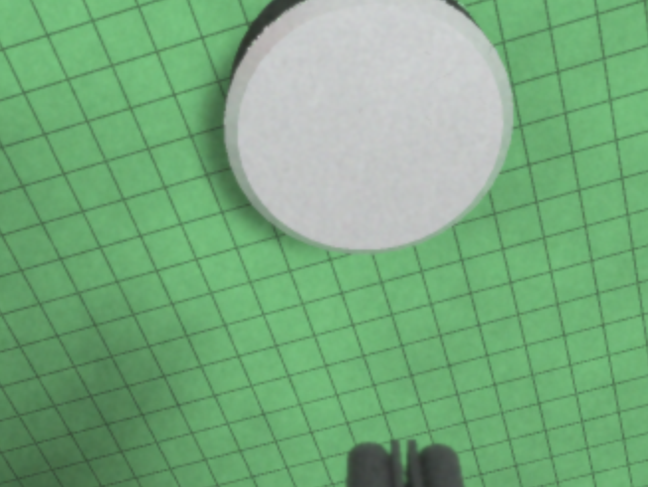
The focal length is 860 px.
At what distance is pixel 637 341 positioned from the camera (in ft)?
1.100

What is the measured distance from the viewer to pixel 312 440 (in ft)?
1.159

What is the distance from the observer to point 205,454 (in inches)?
13.95

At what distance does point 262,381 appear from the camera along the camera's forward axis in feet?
1.105

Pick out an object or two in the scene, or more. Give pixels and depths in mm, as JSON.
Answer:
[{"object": "can", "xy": [365, 109], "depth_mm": 245}]

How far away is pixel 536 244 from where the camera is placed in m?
0.311

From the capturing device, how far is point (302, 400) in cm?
34.3
